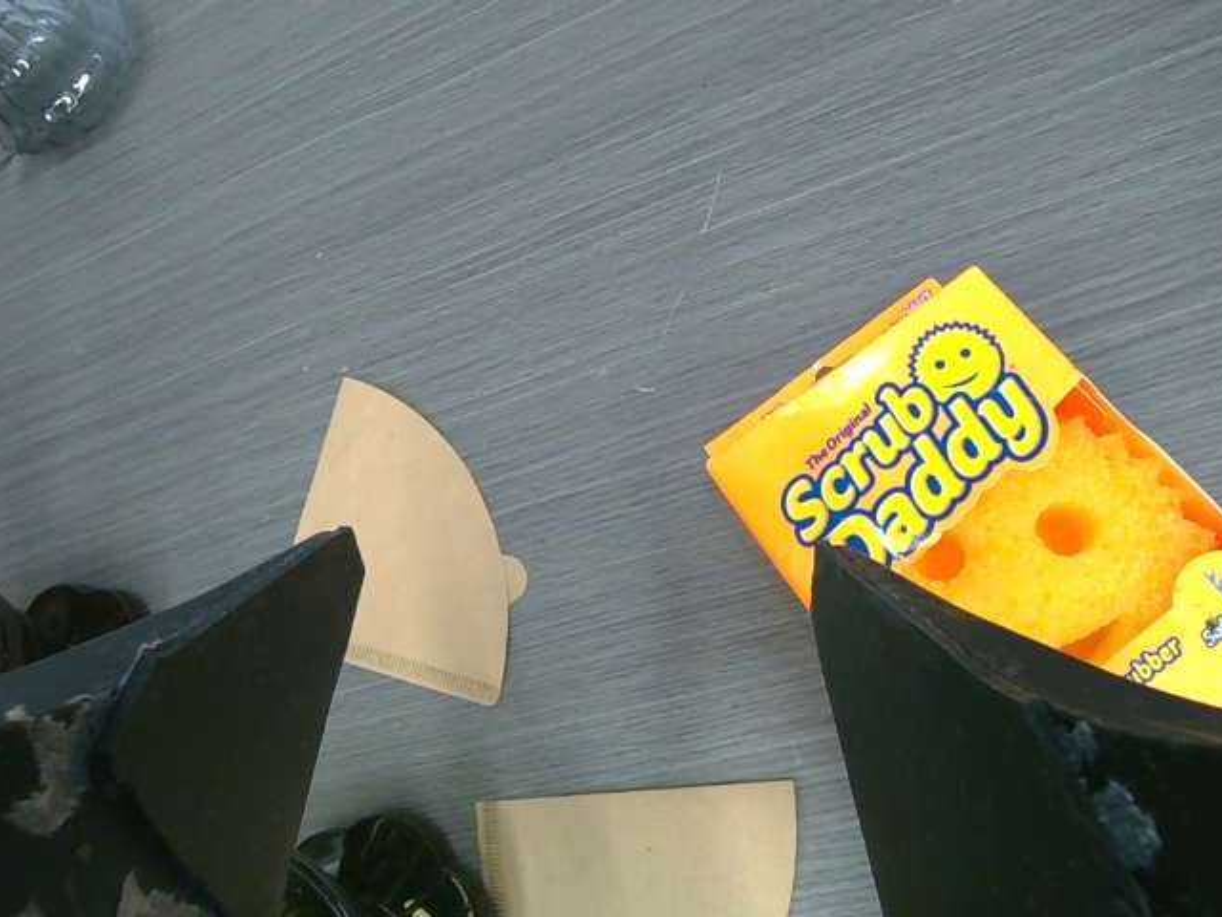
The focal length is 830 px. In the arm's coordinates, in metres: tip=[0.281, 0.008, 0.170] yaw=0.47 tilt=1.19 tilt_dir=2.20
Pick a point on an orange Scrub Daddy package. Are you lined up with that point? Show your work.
Orange Scrub Daddy package: at (942, 453)
Where the gripper would land if it went straight down: (746, 628)
Offset right in the picture: about 0.068 m
Offset up in the picture: about 0.045 m
Picture right, in the arm's axes = (cos(yaw), sin(yaw)) = (cos(0.47), sin(0.47)) = (0.892, 0.453)
Picture up, in the arm's axes = (-sin(yaw), cos(yaw)) = (-0.453, 0.892)
Move = offset right * picture right + offset up * picture up = 0.068 * (0.892, 0.453) + 0.045 * (-0.453, 0.892) = (0.040, 0.071) m
Target = tip + move = (0.281, 0.008) + (0.040, 0.071) = (0.321, 0.079) m
Distance to move = sqrt(0.040^2 + 0.071^2) = 0.081 m
Lined up (within 0.02 m)? 0.081 >= 0.02, so no
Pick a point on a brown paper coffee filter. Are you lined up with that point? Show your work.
Brown paper coffee filter: at (396, 488)
Where the gripper would land if it went straight down: (746, 628)
Offset right in the picture: about -0.146 m
Offset up in the picture: about 0.061 m
Picture right, in the arm's axes = (cos(yaw), sin(yaw)) = (cos(0.47), sin(0.47)) = (0.892, 0.453)
Picture up, in the arm's axes = (-sin(yaw), cos(yaw)) = (-0.453, 0.892)
Move = offset right * picture right + offset up * picture up = -0.146 * (0.892, 0.453) + 0.061 * (-0.453, 0.892) = (-0.158, -0.012) m
Target = tip + move = (0.281, 0.008) + (-0.158, -0.012) = (0.123, -0.004) m
Distance to move = sqrt((-0.158)^2 + (-0.012)^2) = 0.158 m
Lined up (within 0.02 m)? 0.158 >= 0.02, so no
